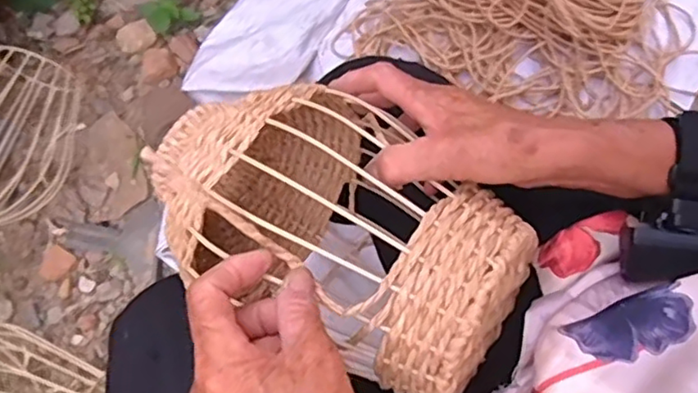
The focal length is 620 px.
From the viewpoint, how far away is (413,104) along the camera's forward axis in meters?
0.380

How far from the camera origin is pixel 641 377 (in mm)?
282

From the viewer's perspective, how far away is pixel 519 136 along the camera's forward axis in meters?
0.346

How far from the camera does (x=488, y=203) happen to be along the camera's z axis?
0.367 m

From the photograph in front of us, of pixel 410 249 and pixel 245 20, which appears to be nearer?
pixel 410 249

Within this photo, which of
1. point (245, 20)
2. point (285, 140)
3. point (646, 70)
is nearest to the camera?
point (285, 140)

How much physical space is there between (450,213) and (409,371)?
8.9cm

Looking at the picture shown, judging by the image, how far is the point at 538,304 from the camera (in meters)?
0.376

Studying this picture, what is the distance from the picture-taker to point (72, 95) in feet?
3.265

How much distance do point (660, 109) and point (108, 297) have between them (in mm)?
841

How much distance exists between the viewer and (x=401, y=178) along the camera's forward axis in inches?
14.11

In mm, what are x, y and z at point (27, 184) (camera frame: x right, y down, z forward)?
(-472, -21, 988)

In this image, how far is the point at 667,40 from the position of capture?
0.932 metres

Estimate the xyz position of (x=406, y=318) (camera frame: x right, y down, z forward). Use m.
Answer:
(0.032, 0.064, 0.334)

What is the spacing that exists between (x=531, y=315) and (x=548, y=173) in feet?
0.295

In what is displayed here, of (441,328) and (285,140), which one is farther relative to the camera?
(285,140)

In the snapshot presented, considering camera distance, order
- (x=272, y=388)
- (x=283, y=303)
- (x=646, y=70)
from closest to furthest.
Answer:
(x=272, y=388)
(x=283, y=303)
(x=646, y=70)

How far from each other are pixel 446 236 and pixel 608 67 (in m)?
0.689

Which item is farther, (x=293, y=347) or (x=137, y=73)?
(x=137, y=73)

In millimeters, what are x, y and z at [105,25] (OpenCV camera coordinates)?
(-397, -284, 1059)

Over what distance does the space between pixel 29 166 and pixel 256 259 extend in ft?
2.561

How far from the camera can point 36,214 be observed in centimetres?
97.4

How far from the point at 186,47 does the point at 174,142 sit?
609 mm
